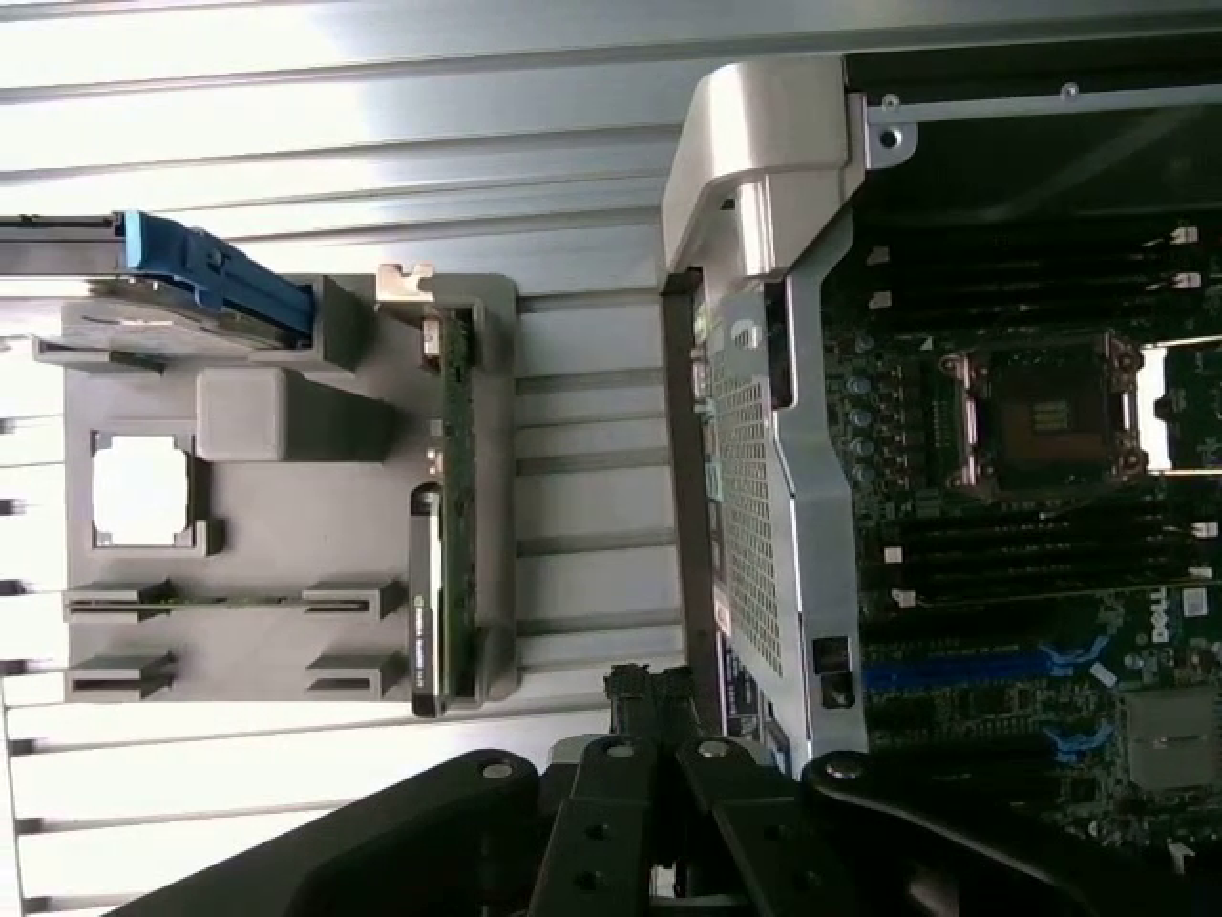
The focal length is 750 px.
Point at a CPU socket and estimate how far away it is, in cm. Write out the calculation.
Position in the image: (1045, 419)
Opposite edges: (958, 423), (1135, 408)
Apparent span = sqrt((1135 - 958)**2 + (423 - 408)**2) = 178 px
Actual span ~ 8.4 cm
Depth = focal length * actual span / apparent span = 750 * 8.4 / 178 = 35.4 cm
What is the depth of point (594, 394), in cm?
37.1
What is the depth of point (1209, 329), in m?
0.36
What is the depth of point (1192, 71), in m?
0.20
